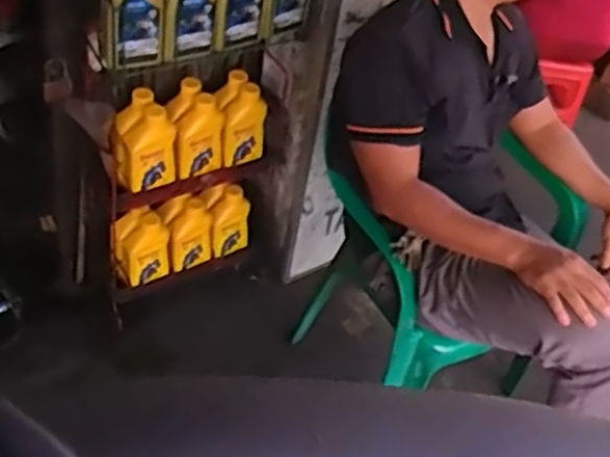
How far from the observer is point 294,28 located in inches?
59.52

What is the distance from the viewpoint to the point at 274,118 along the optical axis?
5.565 feet

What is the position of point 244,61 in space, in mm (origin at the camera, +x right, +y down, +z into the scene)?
(-136, -376, 1663)

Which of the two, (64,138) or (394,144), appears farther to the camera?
(64,138)

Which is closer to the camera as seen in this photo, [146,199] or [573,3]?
[146,199]

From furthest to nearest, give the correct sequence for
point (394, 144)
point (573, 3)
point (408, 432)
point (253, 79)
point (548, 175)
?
point (573, 3)
point (253, 79)
point (548, 175)
point (394, 144)
point (408, 432)

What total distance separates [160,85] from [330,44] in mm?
372

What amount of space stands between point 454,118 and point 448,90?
0.167 feet

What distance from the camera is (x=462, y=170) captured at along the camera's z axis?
1.385 m

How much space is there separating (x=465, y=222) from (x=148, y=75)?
0.744 metres

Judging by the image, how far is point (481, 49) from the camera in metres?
1.328

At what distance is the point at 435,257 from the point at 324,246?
0.695 meters

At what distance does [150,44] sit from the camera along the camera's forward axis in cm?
132.2

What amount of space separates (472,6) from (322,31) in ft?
1.112

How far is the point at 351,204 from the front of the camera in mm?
1427

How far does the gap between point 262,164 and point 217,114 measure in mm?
241

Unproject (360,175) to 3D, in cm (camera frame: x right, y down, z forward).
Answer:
(9.7, -9.4, 129.7)

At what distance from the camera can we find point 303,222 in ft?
6.204

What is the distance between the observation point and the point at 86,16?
1478 millimetres

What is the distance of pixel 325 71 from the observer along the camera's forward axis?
1595mm

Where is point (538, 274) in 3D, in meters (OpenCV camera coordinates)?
(0.363, 0.072, 1.144)

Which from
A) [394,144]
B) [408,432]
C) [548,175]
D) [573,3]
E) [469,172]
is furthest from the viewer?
[573,3]
